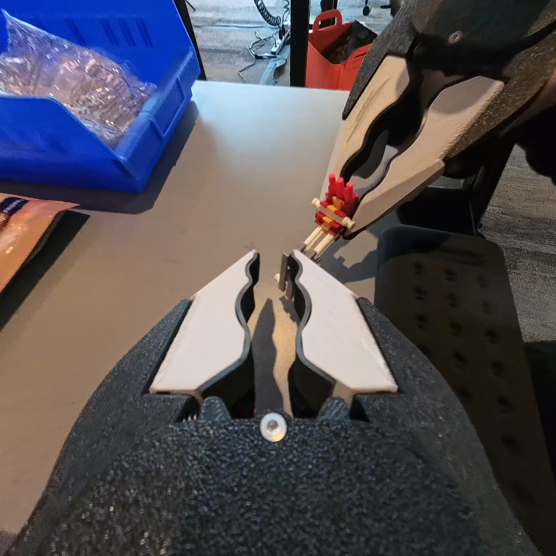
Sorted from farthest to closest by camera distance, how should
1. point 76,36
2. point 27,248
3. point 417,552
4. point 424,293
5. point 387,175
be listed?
point 76,36
point 27,248
point 424,293
point 387,175
point 417,552

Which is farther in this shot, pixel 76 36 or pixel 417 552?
pixel 76 36

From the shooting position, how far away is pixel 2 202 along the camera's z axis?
23.8 cm

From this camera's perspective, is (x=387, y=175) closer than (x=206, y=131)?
Yes

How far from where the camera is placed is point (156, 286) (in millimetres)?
212

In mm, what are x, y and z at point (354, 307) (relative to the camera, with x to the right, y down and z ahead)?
(29, 11, 90)

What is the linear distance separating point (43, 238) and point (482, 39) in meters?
0.343

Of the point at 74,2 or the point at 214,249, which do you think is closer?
the point at 214,249

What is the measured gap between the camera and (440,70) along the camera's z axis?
13.8 cm

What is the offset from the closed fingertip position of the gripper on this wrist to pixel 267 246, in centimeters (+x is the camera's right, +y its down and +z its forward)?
(-1.1, -1.5, 7.3)

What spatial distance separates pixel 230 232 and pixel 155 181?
119 mm

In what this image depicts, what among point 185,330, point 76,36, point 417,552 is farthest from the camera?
point 76,36

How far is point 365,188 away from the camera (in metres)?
0.256

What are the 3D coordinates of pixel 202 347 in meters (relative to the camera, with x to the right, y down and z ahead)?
(-0.024, 0.022, 0.074)

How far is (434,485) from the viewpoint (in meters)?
0.043

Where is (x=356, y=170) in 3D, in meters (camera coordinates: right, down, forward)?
(0.059, -0.081, 0.176)

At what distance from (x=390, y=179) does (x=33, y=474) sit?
0.300 metres

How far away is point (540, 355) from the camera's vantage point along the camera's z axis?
23.0cm

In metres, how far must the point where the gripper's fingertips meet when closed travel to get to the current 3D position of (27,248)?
0.232

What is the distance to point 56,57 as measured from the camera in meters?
0.260

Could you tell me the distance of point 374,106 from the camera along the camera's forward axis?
145 millimetres

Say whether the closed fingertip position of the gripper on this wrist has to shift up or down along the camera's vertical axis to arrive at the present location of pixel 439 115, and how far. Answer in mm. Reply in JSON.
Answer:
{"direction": "up", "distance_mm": 72}

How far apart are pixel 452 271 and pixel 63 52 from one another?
0.459 metres

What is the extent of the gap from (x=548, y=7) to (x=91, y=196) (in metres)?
0.368

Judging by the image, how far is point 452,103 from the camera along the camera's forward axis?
0.404 ft

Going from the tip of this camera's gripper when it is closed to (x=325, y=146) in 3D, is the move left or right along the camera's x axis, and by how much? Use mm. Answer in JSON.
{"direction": "right", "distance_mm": 57}

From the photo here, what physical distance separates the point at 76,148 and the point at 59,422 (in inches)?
8.75
